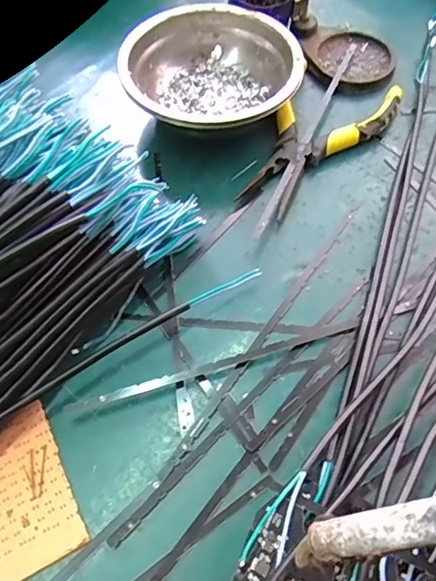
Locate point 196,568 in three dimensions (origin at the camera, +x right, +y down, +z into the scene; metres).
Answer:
(-0.010, 0.131, 0.232)

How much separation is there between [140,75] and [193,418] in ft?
0.838

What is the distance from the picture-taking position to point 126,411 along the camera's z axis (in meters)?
0.274

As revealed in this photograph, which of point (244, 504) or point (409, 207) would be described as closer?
point (244, 504)

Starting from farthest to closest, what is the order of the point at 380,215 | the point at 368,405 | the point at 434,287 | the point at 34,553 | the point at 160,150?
the point at 160,150
the point at 380,215
the point at 434,287
the point at 368,405
the point at 34,553

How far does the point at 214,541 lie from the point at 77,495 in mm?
73

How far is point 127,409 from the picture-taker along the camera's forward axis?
275mm

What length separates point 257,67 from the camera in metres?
0.384

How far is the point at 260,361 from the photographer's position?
0.287m

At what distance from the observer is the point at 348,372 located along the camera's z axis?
0.914 ft

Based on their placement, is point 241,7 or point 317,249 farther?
point 241,7

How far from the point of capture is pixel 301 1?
39.8 centimetres

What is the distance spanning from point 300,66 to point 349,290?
0.162 metres

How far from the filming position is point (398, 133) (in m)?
0.373

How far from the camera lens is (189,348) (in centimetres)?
28.9

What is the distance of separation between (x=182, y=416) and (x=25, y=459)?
8.4 centimetres

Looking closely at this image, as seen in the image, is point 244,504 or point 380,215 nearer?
point 244,504

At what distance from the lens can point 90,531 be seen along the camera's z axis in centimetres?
24.1

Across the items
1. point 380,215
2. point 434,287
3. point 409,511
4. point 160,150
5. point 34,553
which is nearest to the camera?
point 409,511

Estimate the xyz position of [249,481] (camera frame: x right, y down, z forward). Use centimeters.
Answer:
(1.6, 9.8, 25.3)

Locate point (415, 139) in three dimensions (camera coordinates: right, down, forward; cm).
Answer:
(14.5, -11.1, 36.7)

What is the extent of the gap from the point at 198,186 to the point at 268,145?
6.0 centimetres

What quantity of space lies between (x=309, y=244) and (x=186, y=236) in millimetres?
81
